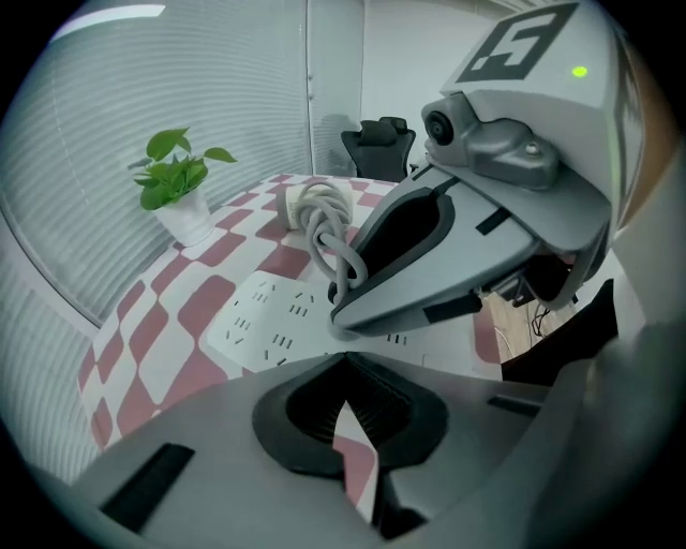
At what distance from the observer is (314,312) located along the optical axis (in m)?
0.134

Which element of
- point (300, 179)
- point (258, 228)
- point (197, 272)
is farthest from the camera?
point (300, 179)

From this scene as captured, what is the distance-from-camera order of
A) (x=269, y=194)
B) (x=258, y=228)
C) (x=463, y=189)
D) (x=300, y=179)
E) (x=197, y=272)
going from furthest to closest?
1. (x=300, y=179)
2. (x=269, y=194)
3. (x=258, y=228)
4. (x=197, y=272)
5. (x=463, y=189)

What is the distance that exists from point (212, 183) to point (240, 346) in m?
0.519

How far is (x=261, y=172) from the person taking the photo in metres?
0.532

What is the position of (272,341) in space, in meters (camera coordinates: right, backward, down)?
(-0.055, -0.115, 0.054)

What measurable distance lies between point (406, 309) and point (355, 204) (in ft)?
1.005

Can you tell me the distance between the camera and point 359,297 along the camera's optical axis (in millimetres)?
103

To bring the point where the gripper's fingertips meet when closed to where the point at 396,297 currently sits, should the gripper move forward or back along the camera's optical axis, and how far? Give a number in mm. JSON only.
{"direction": "back", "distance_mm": 21}

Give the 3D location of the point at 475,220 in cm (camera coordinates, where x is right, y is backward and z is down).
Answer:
(7.1, -7.0, -2.9)

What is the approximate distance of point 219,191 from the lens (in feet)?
1.310

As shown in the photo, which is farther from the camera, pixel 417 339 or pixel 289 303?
pixel 289 303

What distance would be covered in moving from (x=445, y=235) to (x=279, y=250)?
0.218m

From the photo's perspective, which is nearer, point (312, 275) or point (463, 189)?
point (463, 189)

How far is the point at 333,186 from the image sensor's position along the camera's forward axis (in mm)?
206

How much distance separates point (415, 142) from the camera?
139.0cm

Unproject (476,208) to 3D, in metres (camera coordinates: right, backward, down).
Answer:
(0.075, -0.072, -0.036)

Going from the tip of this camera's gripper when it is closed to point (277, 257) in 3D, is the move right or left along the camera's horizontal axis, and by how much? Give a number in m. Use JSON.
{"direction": "left", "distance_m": 0.102}

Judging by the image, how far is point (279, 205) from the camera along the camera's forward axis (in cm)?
21.8

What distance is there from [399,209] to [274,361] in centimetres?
14.5

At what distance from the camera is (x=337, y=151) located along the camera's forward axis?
105.8 centimetres

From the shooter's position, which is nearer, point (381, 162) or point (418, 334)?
point (418, 334)

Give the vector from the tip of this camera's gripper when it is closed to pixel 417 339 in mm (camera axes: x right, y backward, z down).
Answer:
(51, -6, -1)

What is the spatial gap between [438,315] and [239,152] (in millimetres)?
669

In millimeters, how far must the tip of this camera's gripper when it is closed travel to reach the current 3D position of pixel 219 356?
136

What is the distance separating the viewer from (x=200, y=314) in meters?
0.157

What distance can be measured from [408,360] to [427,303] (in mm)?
54
